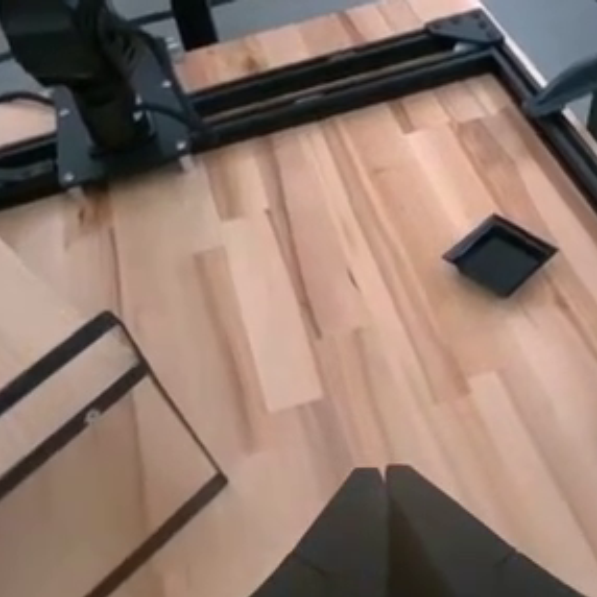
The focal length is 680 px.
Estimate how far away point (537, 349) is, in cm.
47.5
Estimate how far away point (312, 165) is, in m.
0.618
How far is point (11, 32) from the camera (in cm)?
52.1
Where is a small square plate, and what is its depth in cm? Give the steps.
Location: (499, 253)
Endpoints: (476, 230), (525, 279)
Size in the image = √((525 - 476)² + (279 - 230)²) = 69 px
Actual size ≈ 5.5 cm
Distance = focal length · actual size / size in the image = 680 · 5.5 / 69 = 54.2 cm
